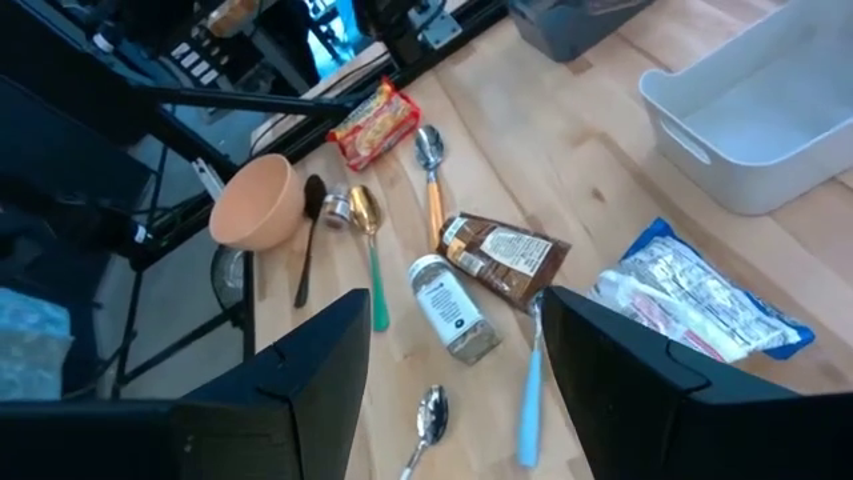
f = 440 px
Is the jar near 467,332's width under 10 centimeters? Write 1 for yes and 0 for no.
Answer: 1
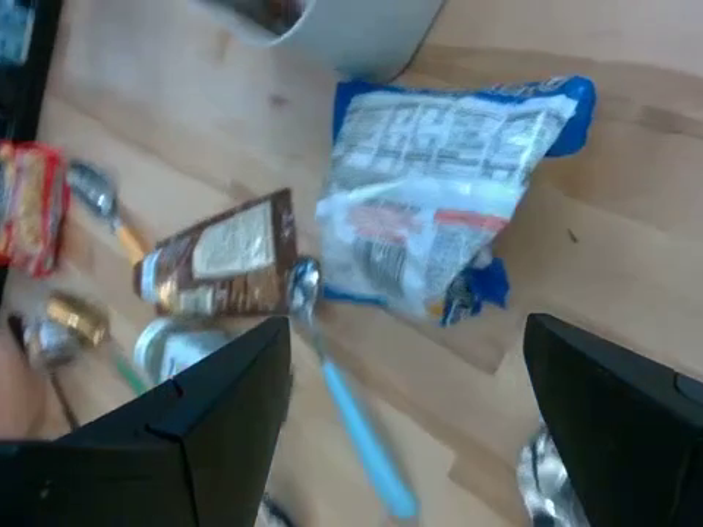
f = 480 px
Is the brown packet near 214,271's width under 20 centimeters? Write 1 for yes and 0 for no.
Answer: 1
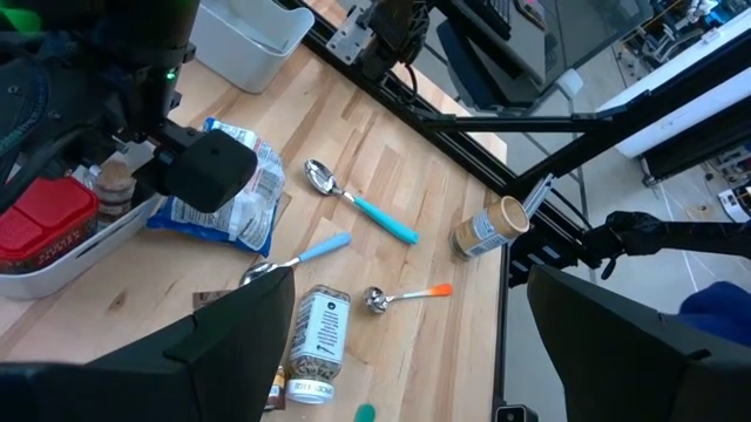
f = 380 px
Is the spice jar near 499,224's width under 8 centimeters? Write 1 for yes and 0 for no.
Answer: 1
